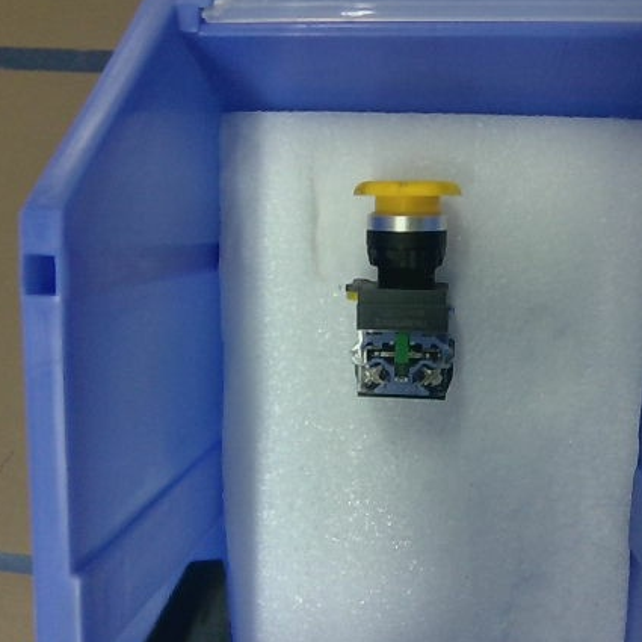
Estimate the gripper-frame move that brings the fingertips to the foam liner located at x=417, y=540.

right 0.2 centimeters, down 4.6 centimeters, forward 12.3 centimeters

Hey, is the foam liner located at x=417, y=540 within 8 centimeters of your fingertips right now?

no

